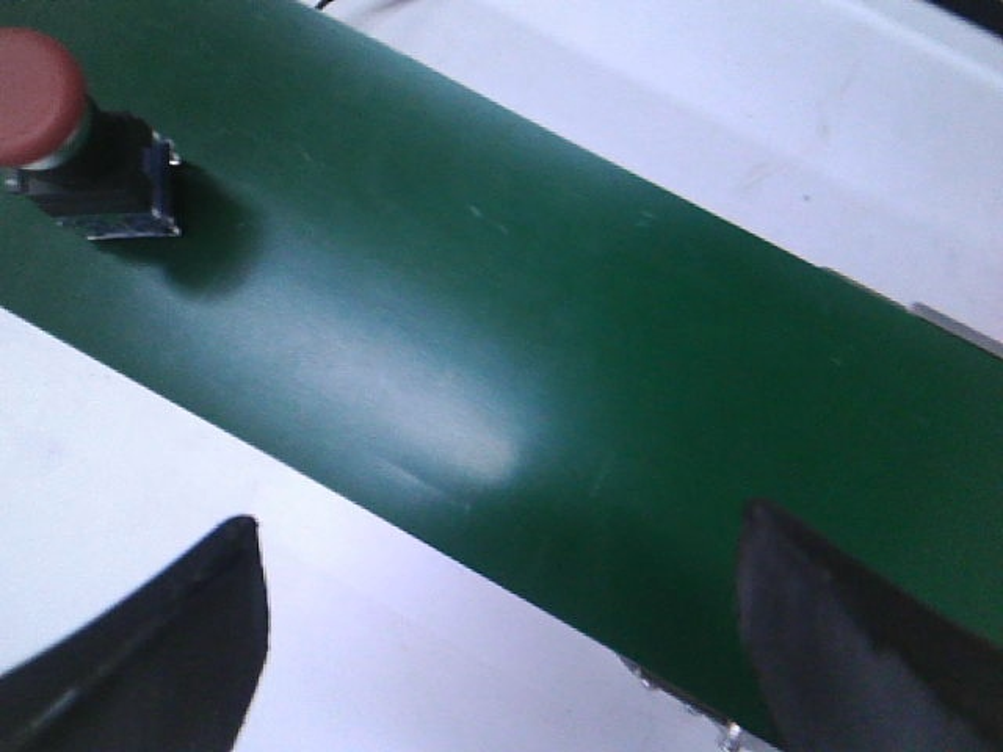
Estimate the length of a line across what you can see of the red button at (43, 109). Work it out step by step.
Physical size ≈ 3.0 cm
Edge pixels: (43, 35), (43, 157)
Size in the image = 157 − 35 = 122 px
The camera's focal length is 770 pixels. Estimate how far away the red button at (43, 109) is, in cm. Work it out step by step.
Depth = focal length × physical size / size in the image = 770 × 3.0 / 122 = 18.9 cm
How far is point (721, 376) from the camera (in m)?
0.262
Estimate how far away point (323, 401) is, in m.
0.259
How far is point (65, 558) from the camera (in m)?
0.318
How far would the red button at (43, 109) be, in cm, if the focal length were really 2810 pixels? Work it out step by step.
Depth = focal length × physical size / size in the image = 2810 × 3.0 / 122 = 69.1 cm
